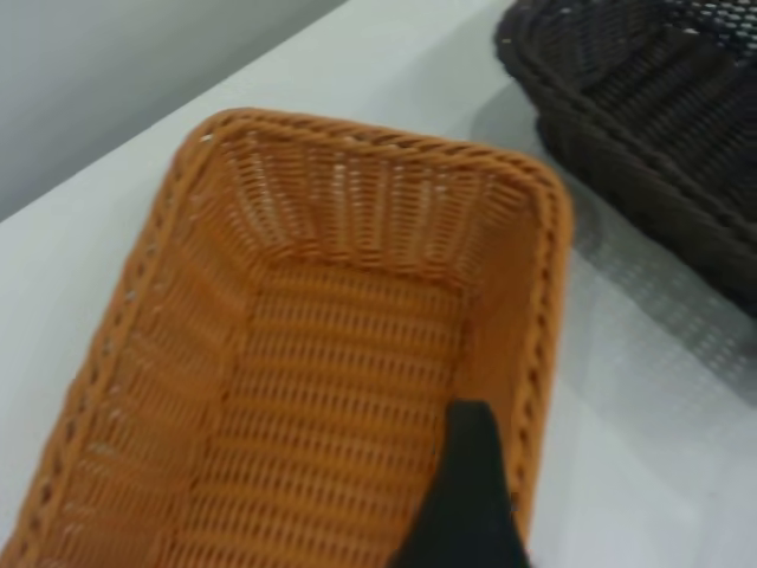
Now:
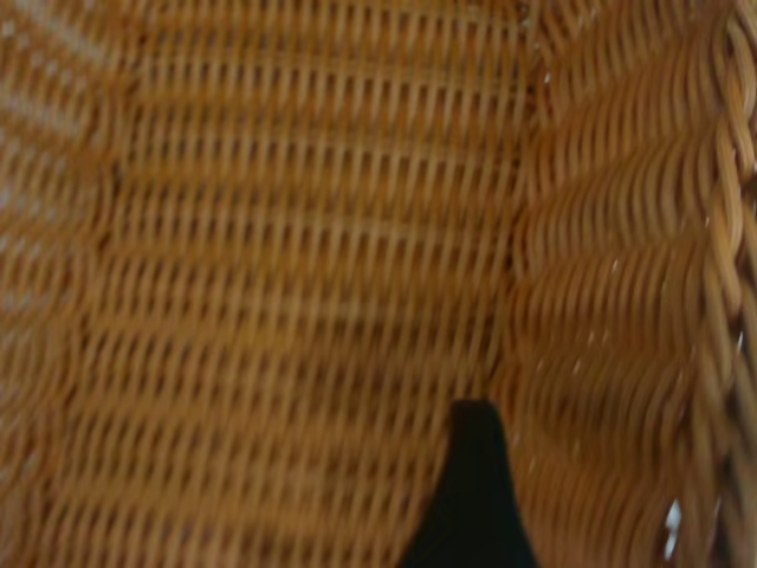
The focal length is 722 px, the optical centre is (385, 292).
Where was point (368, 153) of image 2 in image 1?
[373, 358]
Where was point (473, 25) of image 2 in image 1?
[434, 297]
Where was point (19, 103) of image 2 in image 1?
[199, 322]
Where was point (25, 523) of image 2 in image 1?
[160, 552]
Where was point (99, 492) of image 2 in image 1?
[204, 537]
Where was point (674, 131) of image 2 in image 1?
[511, 353]
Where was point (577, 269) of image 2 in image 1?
hidden
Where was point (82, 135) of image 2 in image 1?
[223, 340]
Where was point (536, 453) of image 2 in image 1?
hidden
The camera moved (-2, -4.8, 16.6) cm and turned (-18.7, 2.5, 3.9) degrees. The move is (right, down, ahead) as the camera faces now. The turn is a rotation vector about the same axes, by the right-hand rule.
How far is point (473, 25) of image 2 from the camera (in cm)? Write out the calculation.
Match in image 1: (434, 297)
Lens distortion: small
With the camera's turn undone = (434, 297) rotated by (18.7, -2.5, -3.9) degrees = (396, 51)
Disparity in x = 396 - 473 = -77 px
Pixels from centre = 396 - 385 = 11 px
Depth = (focal length · move right - pixels from centre · move ahead) / disparity = (722 · (-2) - 11 · 16.6) / (-77) = (-1444 - 182.6) / (-77) = -1626.6 / (-77) = 21.1 cm
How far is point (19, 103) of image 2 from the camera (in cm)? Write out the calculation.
Match in image 1: (199, 322)
Lens distortion: small
With the camera's turn undone = (199, 322) rotated by (18.7, -2.5, -3.9) degrees = (151, 94)
Disparity in x = 151 - 19 = 132 px
Pixels from centre = 151 - 385 = -234 px
Depth = (focal length · move right - pixels from centre · move ahead) / disparity = (722 · (-2) - (-234) · 16.6) / 132 = (-1444 - (-3884.4)) / 132 = 2440.4 / 132 = 18.5 cm
